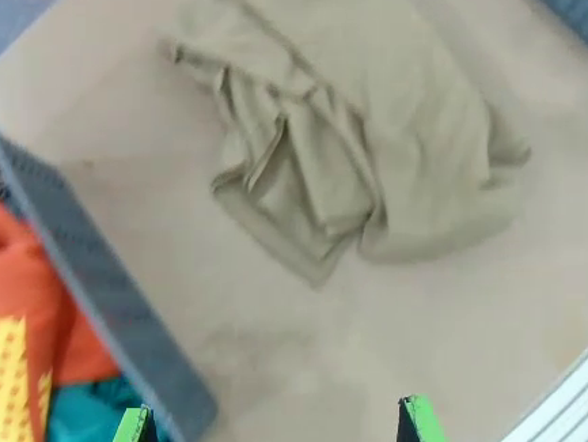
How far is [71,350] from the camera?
0.33 meters

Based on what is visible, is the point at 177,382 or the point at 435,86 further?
the point at 435,86

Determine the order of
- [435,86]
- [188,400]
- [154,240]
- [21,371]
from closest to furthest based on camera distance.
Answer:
[21,371] < [188,400] < [435,86] < [154,240]

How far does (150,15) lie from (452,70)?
28.4 cm

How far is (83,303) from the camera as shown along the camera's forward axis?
271 mm

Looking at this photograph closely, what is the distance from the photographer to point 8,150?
0.32m

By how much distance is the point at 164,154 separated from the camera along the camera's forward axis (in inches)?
16.34

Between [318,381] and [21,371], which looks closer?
[21,371]

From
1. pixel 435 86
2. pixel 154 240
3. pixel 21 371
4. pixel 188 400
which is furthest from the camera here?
pixel 154 240

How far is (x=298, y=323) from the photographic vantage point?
385 millimetres

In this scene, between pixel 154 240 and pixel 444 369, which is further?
pixel 154 240

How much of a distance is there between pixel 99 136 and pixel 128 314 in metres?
0.18

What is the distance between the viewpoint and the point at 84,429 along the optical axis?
315 millimetres

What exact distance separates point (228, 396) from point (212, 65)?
0.877 ft

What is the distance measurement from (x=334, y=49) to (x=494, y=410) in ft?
1.02

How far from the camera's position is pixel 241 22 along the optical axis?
36.4 cm

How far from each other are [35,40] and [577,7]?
0.53 metres

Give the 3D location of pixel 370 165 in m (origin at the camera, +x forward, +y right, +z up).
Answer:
(0.348, 0.054, 0.040)

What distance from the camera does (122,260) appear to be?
1.327 ft

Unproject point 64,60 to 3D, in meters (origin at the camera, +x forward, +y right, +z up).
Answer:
(0.439, -0.225, 0.164)

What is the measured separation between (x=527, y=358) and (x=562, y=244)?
100 mm

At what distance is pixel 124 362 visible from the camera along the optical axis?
0.27 meters

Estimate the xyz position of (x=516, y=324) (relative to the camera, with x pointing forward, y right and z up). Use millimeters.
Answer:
(370, 183, -81)
